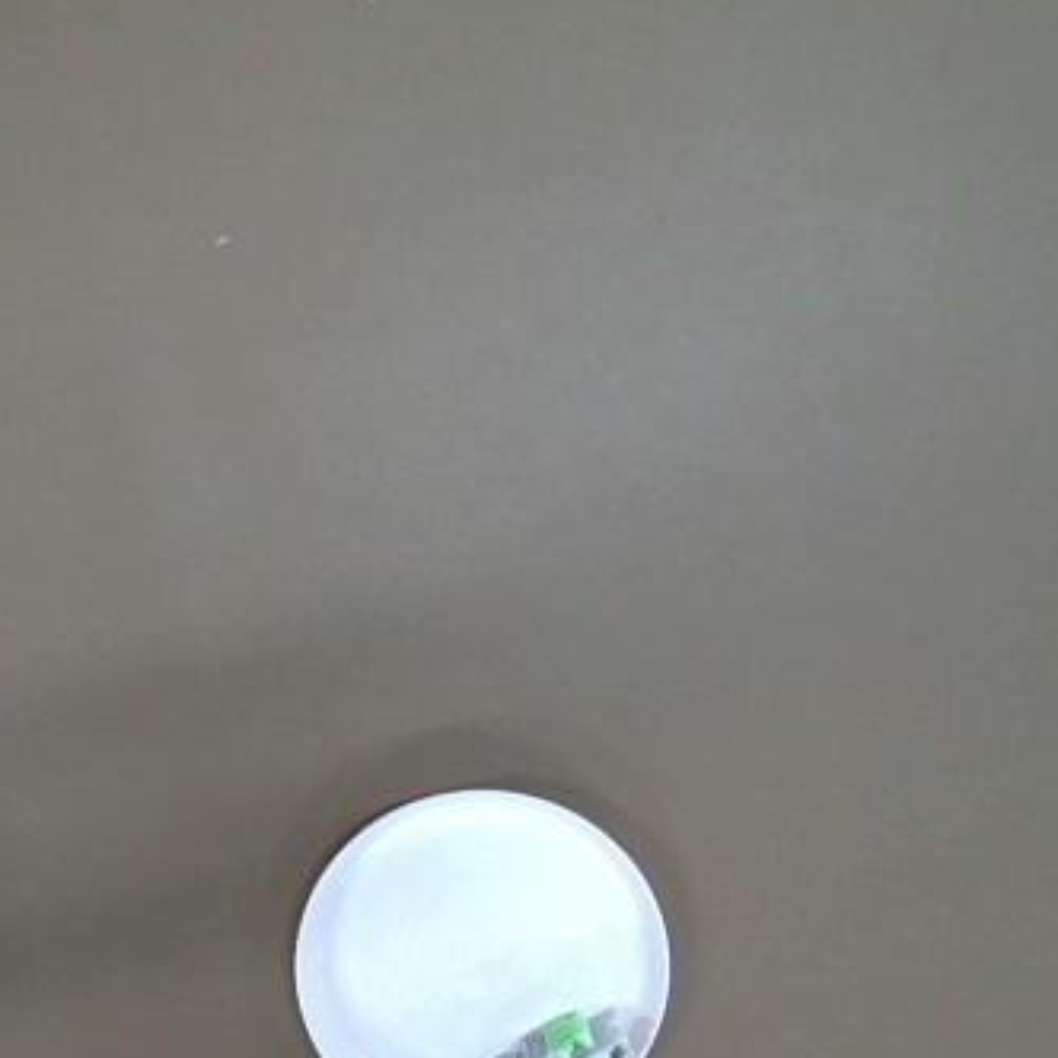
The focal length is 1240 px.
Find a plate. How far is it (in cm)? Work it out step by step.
Pixel: (476, 916)
Edges: (297, 968), (667, 968)
Apparent size = 667 - 297 = 370 px
True size ≈ 18.3 cm
Distance = focal length · true size / apparent size = 1240 · 18.3 / 370 = 61.3 cm
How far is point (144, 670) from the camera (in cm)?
61.0
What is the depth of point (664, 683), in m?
0.599
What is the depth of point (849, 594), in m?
0.588
